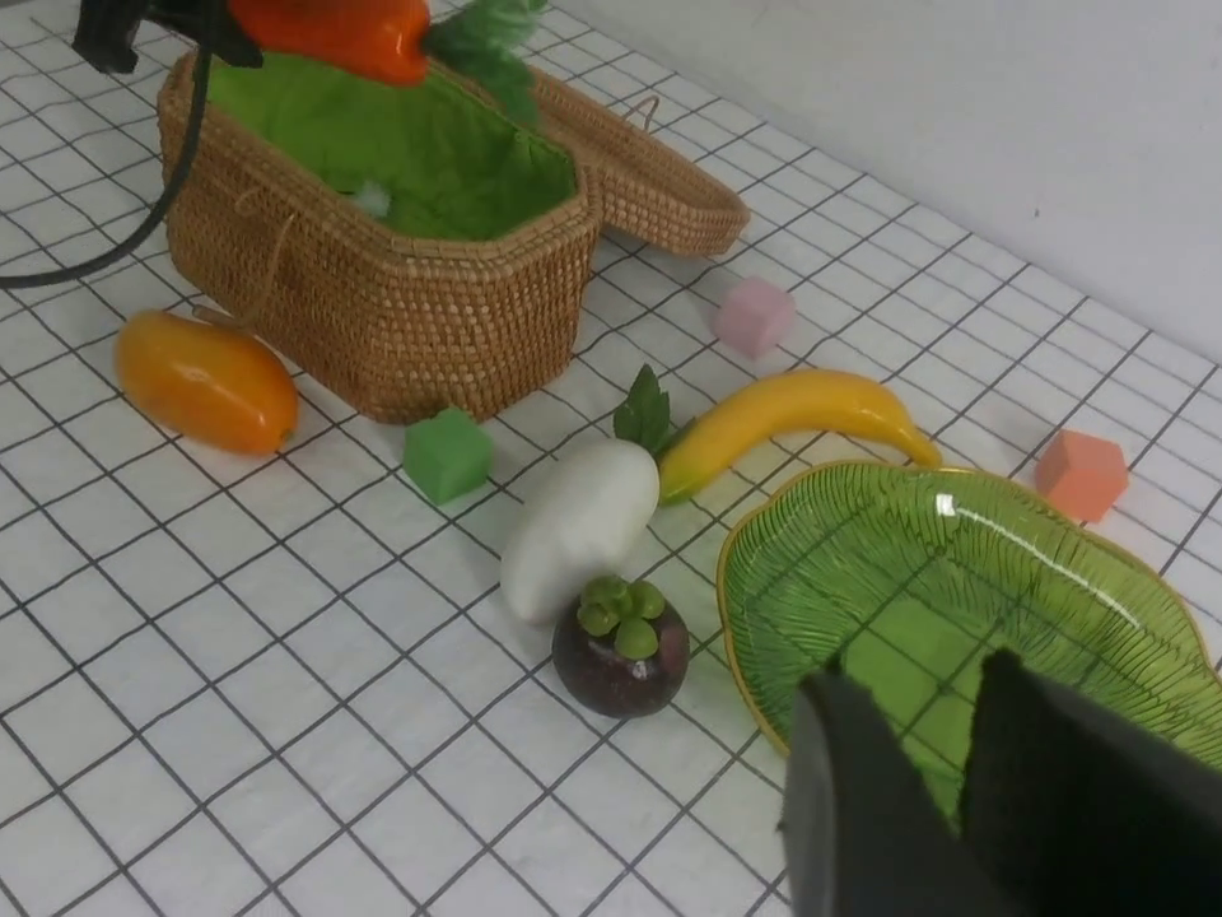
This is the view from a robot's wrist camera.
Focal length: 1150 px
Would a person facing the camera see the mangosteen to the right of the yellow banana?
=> yes
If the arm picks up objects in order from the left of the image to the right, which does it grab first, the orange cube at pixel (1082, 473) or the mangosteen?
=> the mangosteen
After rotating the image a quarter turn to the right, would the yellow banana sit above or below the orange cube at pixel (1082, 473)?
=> above
